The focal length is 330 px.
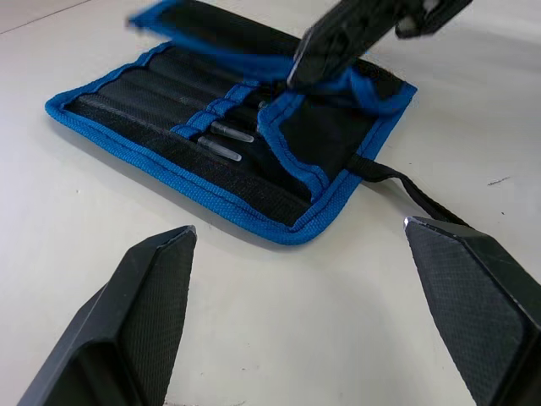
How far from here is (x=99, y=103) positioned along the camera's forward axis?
18.8cm

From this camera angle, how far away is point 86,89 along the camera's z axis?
0.644ft

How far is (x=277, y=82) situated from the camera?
20.3 centimetres

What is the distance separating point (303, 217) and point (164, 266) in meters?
0.080

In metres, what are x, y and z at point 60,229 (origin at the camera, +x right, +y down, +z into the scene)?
(-0.092, 0.012, 0.144)

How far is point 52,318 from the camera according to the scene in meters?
0.121

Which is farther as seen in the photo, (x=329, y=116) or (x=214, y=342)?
(x=329, y=116)

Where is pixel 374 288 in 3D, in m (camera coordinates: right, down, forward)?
(0.041, 0.034, 0.131)

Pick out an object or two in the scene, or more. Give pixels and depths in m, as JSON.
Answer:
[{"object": "tool roll", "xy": [254, 204], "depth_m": 0.148}]

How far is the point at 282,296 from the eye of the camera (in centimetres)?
12.8

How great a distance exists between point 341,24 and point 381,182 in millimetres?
81

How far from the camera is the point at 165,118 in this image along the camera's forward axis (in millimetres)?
182

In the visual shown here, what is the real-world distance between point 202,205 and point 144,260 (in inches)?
3.05

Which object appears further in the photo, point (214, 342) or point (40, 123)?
point (40, 123)

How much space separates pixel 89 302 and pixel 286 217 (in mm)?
94

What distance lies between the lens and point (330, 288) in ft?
0.429

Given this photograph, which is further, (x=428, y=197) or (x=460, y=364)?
(x=428, y=197)

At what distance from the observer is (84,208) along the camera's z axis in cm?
15.1
